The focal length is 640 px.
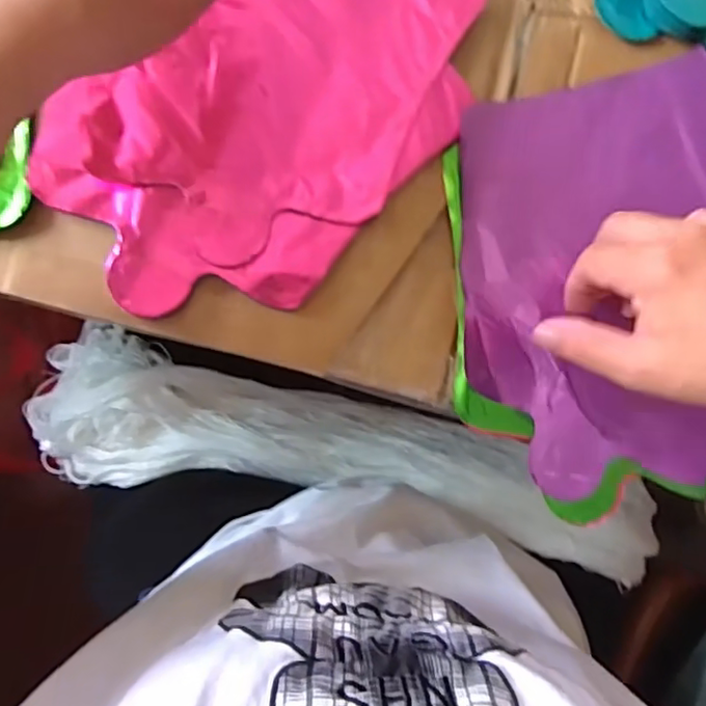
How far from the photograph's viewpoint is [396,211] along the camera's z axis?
1.189 feet

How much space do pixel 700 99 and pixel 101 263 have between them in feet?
1.160

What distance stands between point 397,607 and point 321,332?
0.147 metres

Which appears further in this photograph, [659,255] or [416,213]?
[416,213]

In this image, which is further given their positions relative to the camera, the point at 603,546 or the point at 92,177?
the point at 603,546

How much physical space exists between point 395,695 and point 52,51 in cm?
27.2

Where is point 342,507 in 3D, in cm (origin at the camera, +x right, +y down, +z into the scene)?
(-0.8, 11.1, 46.1)

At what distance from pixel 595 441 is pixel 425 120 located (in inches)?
8.09

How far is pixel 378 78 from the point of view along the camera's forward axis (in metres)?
0.365

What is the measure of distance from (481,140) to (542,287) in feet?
0.297

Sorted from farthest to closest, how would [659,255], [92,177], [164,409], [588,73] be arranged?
[164,409] > [588,73] > [92,177] > [659,255]

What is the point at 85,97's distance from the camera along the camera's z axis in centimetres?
34.5

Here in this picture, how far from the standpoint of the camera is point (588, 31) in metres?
0.381

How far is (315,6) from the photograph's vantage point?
367 millimetres

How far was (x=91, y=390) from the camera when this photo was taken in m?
0.502

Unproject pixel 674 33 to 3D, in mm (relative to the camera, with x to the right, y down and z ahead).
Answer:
(191, -190, 382)

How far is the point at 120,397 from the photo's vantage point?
1.621ft

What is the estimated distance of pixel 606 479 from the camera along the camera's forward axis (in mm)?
361

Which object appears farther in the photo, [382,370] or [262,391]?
[262,391]

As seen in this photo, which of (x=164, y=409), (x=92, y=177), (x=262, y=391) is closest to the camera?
(x=92, y=177)

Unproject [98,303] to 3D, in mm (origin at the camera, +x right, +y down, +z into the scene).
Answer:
(-135, -26, 340)

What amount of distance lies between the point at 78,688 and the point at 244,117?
28.7 centimetres

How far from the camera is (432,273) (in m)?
0.365
